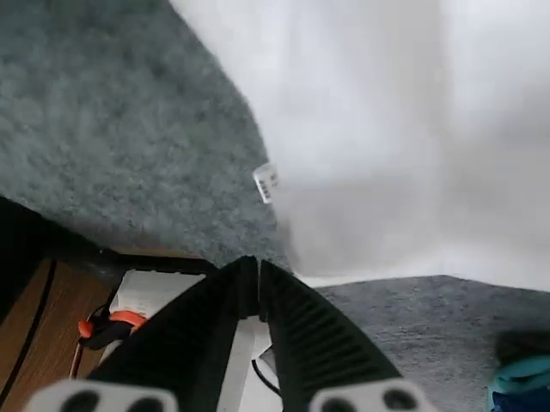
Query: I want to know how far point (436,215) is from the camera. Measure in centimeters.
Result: Approximately 14.5 cm
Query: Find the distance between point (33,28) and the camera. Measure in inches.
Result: Approximately 4.5 in
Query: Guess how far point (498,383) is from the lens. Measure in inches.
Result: Approximately 7.8 in
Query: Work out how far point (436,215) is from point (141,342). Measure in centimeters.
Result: Approximately 11.0 cm
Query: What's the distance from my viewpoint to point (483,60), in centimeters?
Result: Approximately 9.6 cm
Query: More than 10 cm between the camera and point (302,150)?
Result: Yep
